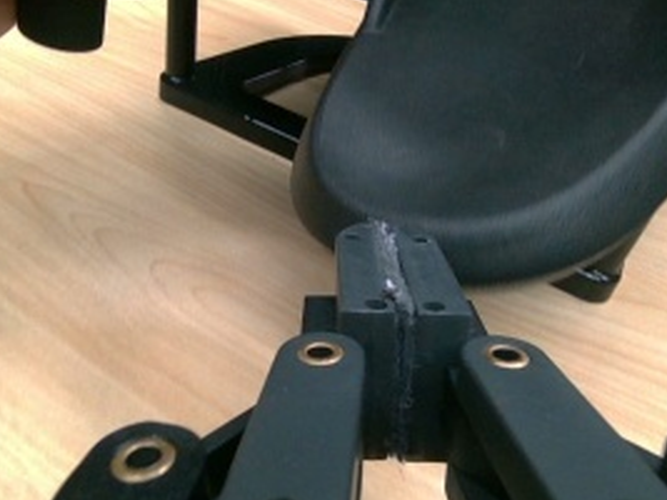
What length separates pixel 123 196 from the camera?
24.0 centimetres

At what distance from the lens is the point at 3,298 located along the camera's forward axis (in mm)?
183

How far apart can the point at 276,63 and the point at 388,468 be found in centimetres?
28.0

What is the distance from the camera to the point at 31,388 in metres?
0.160

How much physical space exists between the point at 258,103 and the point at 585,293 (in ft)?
0.649

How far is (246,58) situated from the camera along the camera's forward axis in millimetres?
357

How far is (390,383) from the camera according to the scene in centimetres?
8.1

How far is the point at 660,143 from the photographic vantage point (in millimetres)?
144

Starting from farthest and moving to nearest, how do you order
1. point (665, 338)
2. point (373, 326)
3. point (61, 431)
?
point (665, 338), point (61, 431), point (373, 326)

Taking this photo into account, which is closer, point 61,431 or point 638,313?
point 61,431

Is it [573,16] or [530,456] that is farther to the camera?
[573,16]

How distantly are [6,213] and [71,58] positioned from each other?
16.4cm

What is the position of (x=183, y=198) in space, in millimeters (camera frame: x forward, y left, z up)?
(247, 68, 23)

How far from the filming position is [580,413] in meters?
0.061

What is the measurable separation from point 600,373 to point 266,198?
16.2 centimetres

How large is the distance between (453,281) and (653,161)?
0.090 metres

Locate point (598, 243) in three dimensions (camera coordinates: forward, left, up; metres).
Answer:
(0.144, -0.071, 0.002)

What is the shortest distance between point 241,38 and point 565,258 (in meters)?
0.355

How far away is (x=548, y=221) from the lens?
0.468 ft

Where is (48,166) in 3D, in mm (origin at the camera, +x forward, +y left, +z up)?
(246, 129, 38)

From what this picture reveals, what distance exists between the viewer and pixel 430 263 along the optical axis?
96 mm

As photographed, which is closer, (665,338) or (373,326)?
(373,326)

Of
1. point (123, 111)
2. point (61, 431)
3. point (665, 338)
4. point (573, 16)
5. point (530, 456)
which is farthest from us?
point (123, 111)
